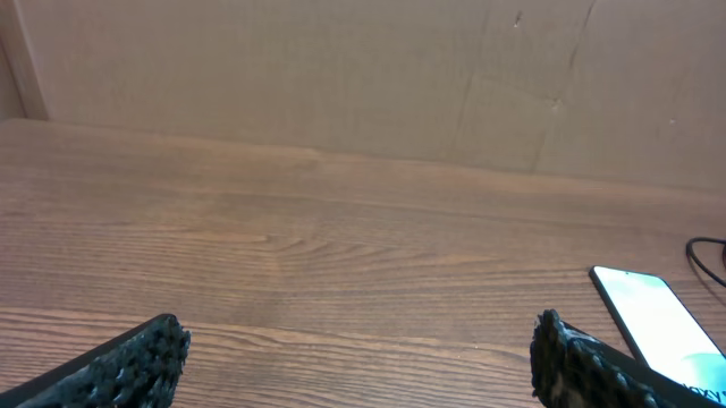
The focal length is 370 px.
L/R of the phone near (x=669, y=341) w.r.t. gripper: right
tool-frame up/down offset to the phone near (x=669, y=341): down by 18 cm
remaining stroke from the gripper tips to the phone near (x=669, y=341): 16 cm
